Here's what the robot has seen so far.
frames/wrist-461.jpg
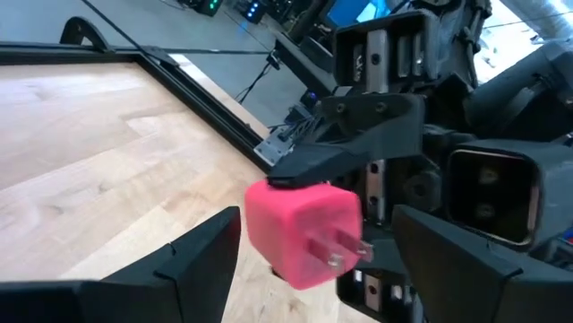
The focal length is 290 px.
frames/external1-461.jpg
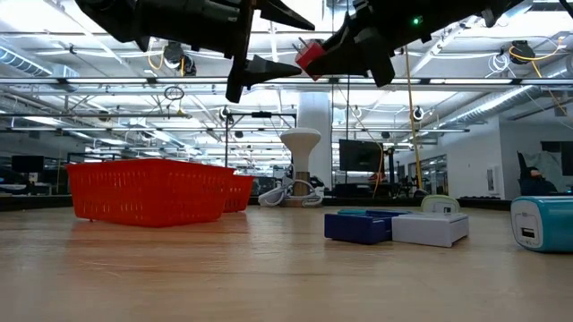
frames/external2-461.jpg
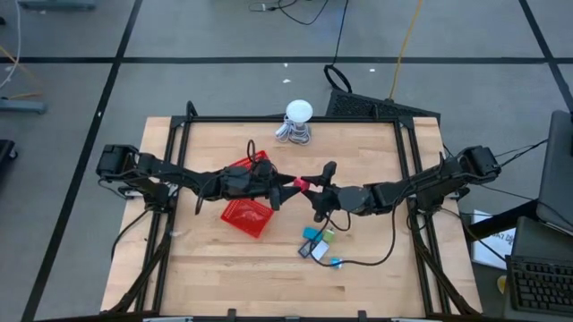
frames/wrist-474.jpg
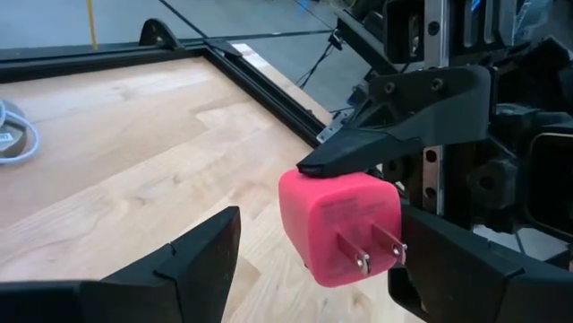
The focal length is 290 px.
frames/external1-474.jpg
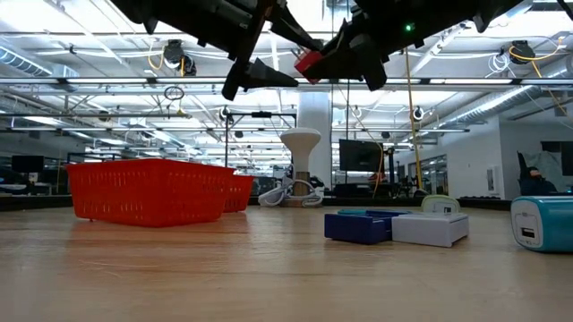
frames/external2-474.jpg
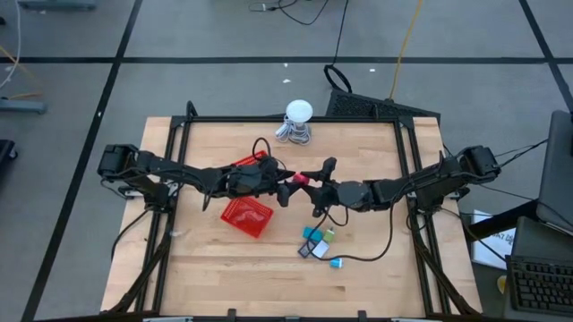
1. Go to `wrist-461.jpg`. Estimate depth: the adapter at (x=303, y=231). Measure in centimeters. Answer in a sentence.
The adapter at (x=303, y=231) sits 10.5 cm from the camera.
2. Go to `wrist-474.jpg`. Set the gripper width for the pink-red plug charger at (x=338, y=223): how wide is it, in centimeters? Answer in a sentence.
From the image, the width of the pink-red plug charger at (x=338, y=223) is estimated at 4.2 cm.
